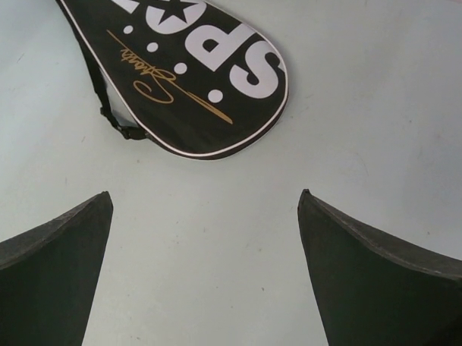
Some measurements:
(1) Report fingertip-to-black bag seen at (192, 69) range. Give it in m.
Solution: Estimated at 0.379 m.
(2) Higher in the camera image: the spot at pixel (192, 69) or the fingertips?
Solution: The spot at pixel (192, 69) is higher in the camera image.
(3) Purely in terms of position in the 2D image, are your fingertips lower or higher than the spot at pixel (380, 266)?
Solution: In the 2D image, the fingertips appear higher than the spot at pixel (380, 266).
